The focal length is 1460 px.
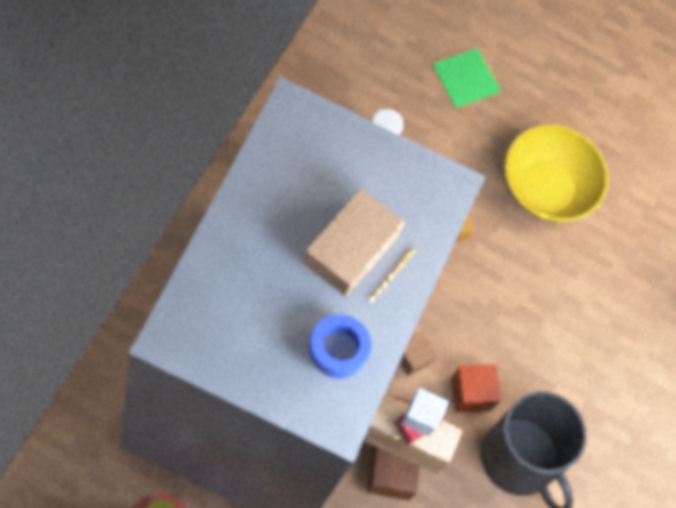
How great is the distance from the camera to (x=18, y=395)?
236.7 centimetres

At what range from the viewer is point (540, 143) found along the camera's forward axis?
165.9 cm

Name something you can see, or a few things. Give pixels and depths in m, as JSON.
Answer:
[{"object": "cube", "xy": [425, 413], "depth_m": 1.379}]

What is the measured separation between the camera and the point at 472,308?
1585 mm

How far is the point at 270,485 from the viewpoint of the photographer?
1348 millimetres

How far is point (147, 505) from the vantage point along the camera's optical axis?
132.8 centimetres

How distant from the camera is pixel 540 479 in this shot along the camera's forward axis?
1.44 m

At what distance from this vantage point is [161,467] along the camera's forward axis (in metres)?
1.46

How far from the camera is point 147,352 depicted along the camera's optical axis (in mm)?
1198

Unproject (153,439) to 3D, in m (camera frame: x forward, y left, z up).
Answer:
(1.384, 0.177, -0.177)

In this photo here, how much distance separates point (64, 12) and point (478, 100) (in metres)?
1.20

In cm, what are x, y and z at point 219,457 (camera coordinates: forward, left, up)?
(134.2, 11.1, -18.9)
